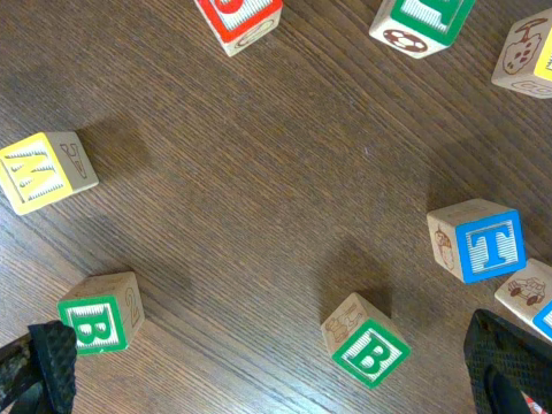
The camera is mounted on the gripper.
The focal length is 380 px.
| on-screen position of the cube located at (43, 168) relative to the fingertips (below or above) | Above. |
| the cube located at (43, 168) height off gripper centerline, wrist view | 1.4 centimeters up. |
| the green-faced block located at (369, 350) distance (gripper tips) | 11.3 centimeters. |
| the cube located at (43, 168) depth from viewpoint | 16.8 centimeters. |
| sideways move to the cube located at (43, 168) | 9.7 centimeters left. |
